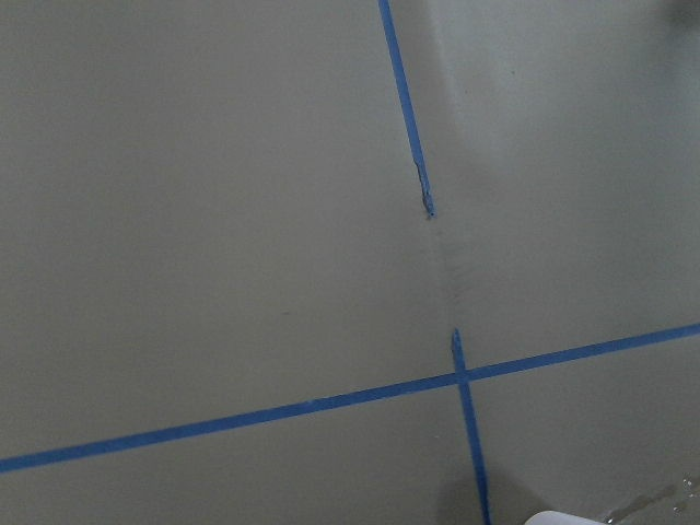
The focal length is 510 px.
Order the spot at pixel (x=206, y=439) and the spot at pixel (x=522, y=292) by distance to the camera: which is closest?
The spot at pixel (x=206, y=439).
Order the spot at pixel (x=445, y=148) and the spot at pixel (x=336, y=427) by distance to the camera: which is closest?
The spot at pixel (x=336, y=427).
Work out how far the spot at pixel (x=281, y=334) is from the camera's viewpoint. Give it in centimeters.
Approx. 41.3 centimeters.
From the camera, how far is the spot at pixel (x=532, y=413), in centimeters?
Approx. 43.3 centimeters.
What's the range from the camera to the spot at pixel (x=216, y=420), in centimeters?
Approx. 39.2 centimeters.
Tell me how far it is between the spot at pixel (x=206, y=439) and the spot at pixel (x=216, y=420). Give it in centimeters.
Approx. 1.5 centimeters.
